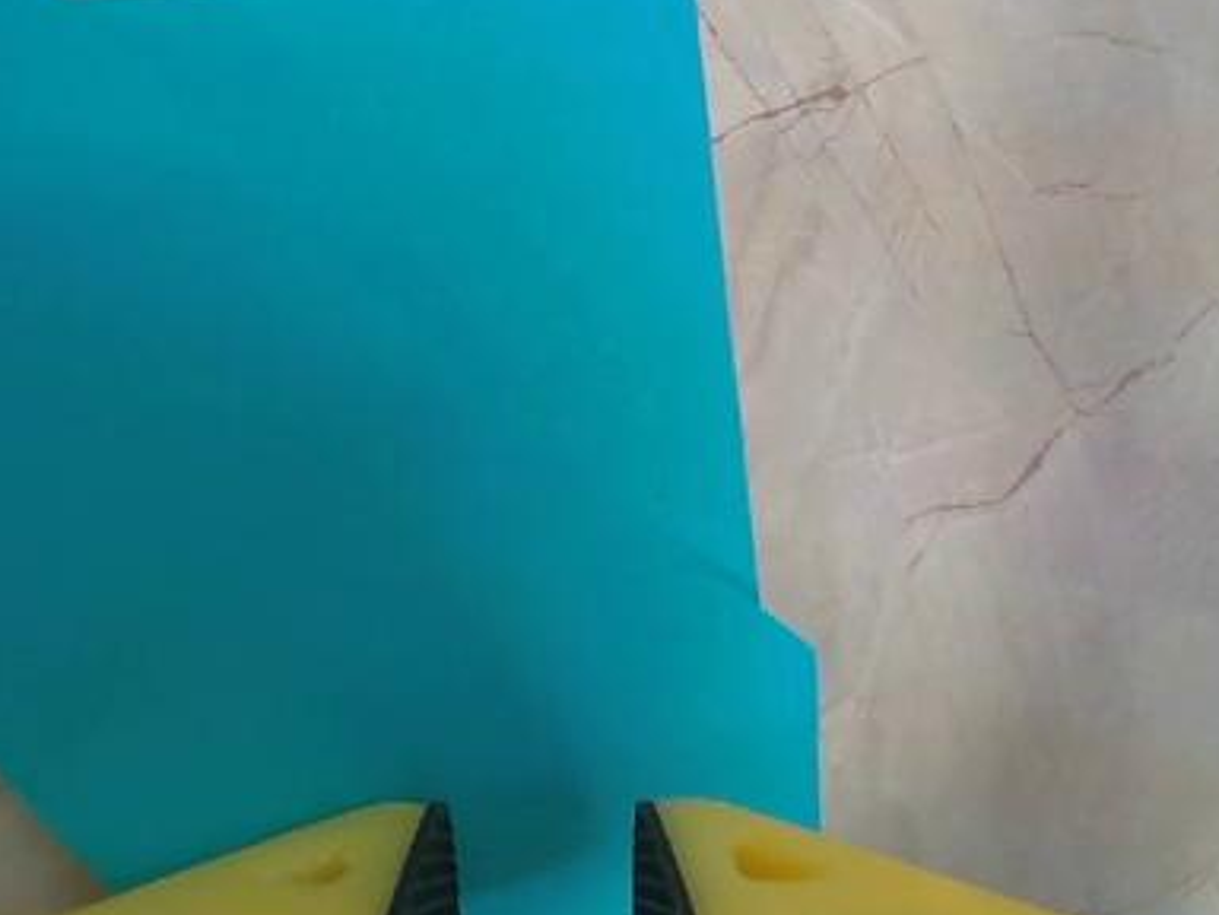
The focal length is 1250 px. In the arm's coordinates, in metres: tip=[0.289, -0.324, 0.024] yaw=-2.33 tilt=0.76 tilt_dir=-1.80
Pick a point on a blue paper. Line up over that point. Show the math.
Blue paper: at (252, 538)
Going straight down, the gripper lands at: (506, 846)
Offset right in the image ~ -0.021 m
Offset up in the image ~ 0.027 m
Image right, in the arm's axes = (cos(yaw), sin(yaw)) = (cos(-2.33), sin(-2.33)) = (-0.688, -0.725)
Image up, in the arm's axes = (-sin(yaw), cos(yaw)) = (0.725, -0.688)
Move = offset right * image right + offset up * image up = -0.021 * (-0.688, -0.725) + 0.027 * (0.725, -0.688) = (0.034, -0.003) m
Goal = tip + move = (0.289, -0.324) + (0.034, -0.003) = (0.323, -0.327) m
Distance to move = sqrt(0.034**2 + (-0.003)**2) = 0.034 m
Lined up before the move (within 0.02 m)? 0.034 >= 0.02, so no
